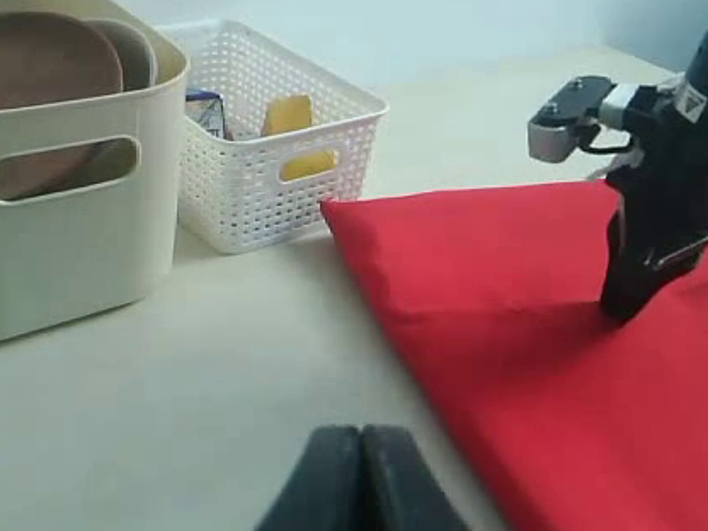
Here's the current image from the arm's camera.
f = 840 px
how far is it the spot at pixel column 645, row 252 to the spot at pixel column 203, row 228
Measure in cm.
28.8cm
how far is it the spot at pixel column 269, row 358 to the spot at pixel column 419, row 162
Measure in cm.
29.3cm
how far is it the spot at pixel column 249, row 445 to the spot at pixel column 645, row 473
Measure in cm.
20.1cm
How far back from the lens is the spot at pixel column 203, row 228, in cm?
57.6cm
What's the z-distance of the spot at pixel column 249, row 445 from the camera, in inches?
16.6in
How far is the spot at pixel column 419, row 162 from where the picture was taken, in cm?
71.5cm
